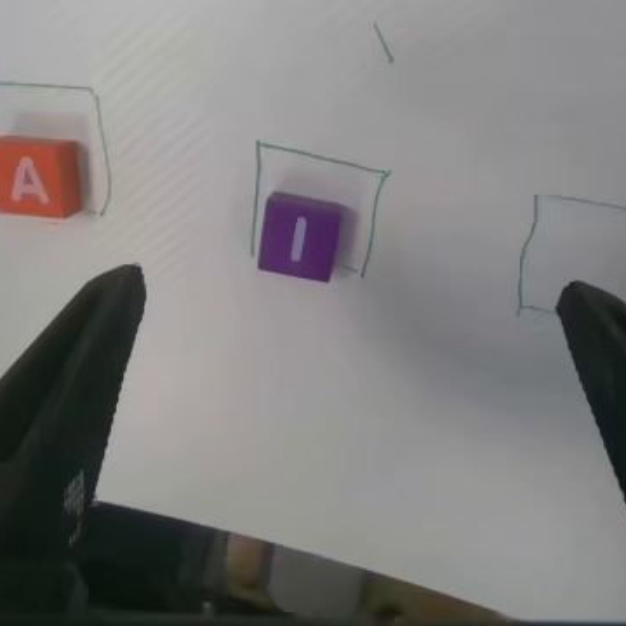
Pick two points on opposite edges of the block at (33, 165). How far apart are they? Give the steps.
Real size ≈ 3.0 cm
Endpoints: (33, 138), (33, 214)
Apparent size = 214 − 138 = 76 px
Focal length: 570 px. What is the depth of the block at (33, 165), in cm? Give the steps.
Distance from the camera = focal length × real size / apparent size = 570 × 3.0 / 76 = 22.5 cm
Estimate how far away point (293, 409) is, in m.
0.269
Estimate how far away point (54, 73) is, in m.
0.221
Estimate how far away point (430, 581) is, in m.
0.303
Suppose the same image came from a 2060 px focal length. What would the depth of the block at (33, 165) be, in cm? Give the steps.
Distance from the camera = focal length × real size / apparent size = 2060 × 3.0 / 76 = 81.3 cm
